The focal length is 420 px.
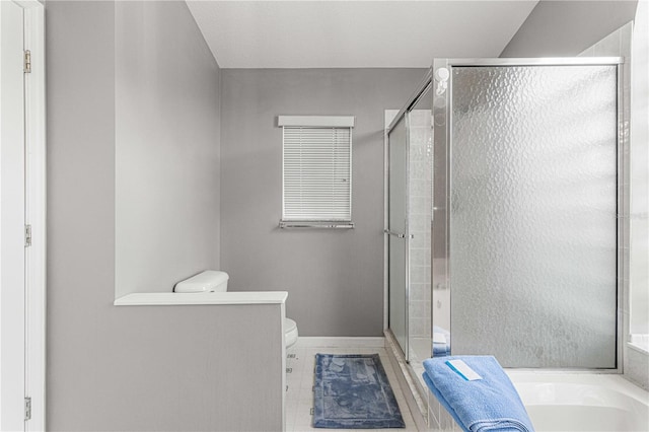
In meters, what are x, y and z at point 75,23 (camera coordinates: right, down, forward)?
(-1.02, -0.79, 1.72)

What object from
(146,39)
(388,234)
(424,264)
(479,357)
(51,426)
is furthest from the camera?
(388,234)

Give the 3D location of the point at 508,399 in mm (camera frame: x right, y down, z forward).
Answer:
(509, 506, 1167)

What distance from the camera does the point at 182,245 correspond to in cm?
256

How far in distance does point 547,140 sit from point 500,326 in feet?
2.69

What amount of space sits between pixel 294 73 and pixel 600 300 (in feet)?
9.17

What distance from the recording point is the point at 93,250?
5.65 ft

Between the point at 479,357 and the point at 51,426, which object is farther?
the point at 51,426

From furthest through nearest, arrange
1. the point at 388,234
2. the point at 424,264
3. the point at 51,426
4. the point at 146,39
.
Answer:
the point at 388,234
the point at 424,264
the point at 146,39
the point at 51,426

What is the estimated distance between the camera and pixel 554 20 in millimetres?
2371

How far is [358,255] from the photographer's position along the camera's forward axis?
361 cm

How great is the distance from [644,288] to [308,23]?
236 cm

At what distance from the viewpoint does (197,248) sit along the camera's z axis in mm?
2908

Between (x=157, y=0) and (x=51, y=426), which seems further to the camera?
(x=157, y=0)

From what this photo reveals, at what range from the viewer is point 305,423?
91.3 inches

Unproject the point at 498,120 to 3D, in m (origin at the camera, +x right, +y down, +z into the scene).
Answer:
(0.74, -0.41, 1.79)

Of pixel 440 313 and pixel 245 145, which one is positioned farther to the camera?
pixel 245 145

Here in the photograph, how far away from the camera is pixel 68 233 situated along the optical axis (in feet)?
5.67

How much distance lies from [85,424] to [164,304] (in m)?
0.59

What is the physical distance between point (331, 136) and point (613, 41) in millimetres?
2127

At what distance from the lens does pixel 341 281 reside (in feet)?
11.9

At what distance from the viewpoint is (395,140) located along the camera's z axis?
10.6 feet

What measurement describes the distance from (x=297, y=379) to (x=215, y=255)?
1.21m
